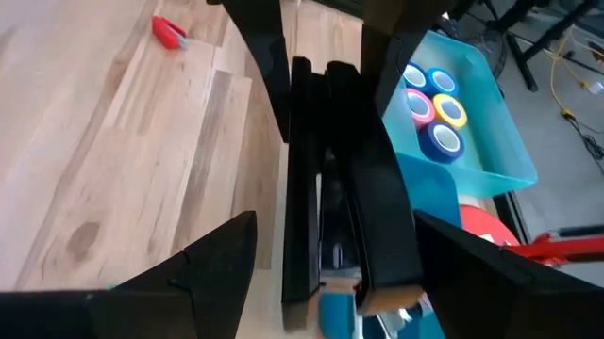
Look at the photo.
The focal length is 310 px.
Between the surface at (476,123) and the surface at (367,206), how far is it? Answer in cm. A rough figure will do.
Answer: ~47cm
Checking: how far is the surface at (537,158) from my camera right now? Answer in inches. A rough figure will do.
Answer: ~82in
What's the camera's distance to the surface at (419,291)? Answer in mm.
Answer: ~88mm
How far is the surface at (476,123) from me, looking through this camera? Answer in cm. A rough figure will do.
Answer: ~49cm
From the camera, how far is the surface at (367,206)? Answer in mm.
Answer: ~95mm
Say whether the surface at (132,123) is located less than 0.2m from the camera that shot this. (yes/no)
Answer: no
